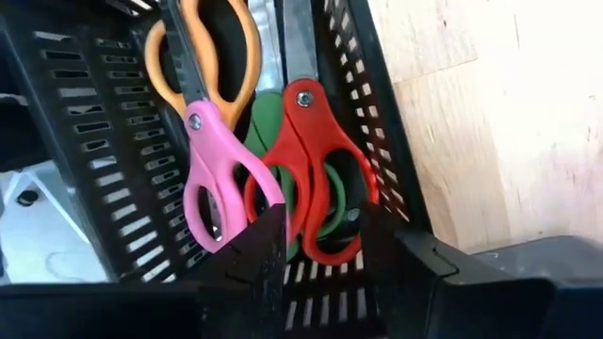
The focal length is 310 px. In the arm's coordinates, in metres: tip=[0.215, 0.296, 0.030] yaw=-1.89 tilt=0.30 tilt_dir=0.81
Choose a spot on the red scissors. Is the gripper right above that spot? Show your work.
Red scissors: pixel (311, 137)
Where the gripper would land: (338, 200)
Offset right in the image: about -0.010 m
Offset up in the image: about 0.027 m
Image right, in the arm's axes = (cos(yaw), sin(yaw)) = (cos(-1.89), sin(-1.89)) = (-0.314, -0.949)
Image up, in the arm's axes = (-sin(yaw), cos(yaw)) = (0.949, -0.314)
Move = offset right * image right + offset up * image up = -0.010 * (-0.314, -0.949) + 0.027 * (0.949, -0.314) = (0.029, 0.001) m
Target = tip + move = (0.215, 0.296) + (0.029, 0.001) = (0.244, 0.297) m
Length of the move = sqrt(0.029^2 + 0.001^2) = 0.029 m
Lined up (within 0.02 m)? 0.029 >= 0.02, so no
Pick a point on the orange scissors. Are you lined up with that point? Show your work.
Orange scissors: pixel (203, 48)
Where the gripper would land: (338, 200)
Offset right in the image: about -0.054 m
Offset up in the image: about 0.061 m
Image right, in the arm's axes = (cos(yaw), sin(yaw)) = (cos(-1.89), sin(-1.89)) = (-0.314, -0.949)
Image up, in the arm's axes = (-sin(yaw), cos(yaw)) = (0.949, -0.314)
Move = offset right * image right + offset up * image up = -0.054 * (-0.314, -0.949) + 0.061 * (0.949, -0.314) = (0.075, 0.032) m
Target = tip + move = (0.215, 0.296) + (0.075, 0.032) = (0.290, 0.328) m
Length of the move = sqrt(0.075^2 + 0.032^2) = 0.082 m
Lined up (within 0.02 m)? 0.082 >= 0.02, so no
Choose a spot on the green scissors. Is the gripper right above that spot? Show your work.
Green scissors: pixel (267, 107)
Where the gripper would land: (338, 200)
Offset right in the image: about -0.029 m
Offset up in the image: about 0.038 m
Image right, in the arm's axes = (cos(yaw), sin(yaw)) = (cos(-1.89), sin(-1.89)) = (-0.314, -0.949)
Image up, in the arm's axes = (-sin(yaw), cos(yaw)) = (0.949, -0.314)
Move = offset right * image right + offset up * image up = -0.029 * (-0.314, -0.949) + 0.038 * (0.949, -0.314) = (0.045, 0.016) m
Target = tip + move = (0.215, 0.296) + (0.045, 0.016) = (0.260, 0.312) m
Length of the move = sqrt(0.045^2 + 0.016^2) = 0.048 m
Lined up (within 0.02 m)? 0.048 >= 0.02, so no
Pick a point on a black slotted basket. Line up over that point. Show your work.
Black slotted basket: pixel (73, 37)
Where the gripper would land: (338, 200)
Offset right in the image: about -0.099 m
Offset up in the image: about 0.064 m
Image right, in the arm's axes = (cos(yaw), sin(yaw)) = (cos(-1.89), sin(-1.89)) = (-0.314, -0.949)
Image up, in the arm's axes = (-sin(yaw), cos(yaw)) = (0.949, -0.314)
Move = offset right * image right + offset up * image up = -0.099 * (-0.314, -0.949) + 0.064 * (0.949, -0.314) = (0.092, 0.074) m
Target = tip + move = (0.215, 0.296) + (0.092, 0.074) = (0.307, 0.370) m
Length of the move = sqrt(0.092^2 + 0.074^2) = 0.118 m
Lined up to begin with (within 0.02 m)? 0.118 >= 0.02, so no
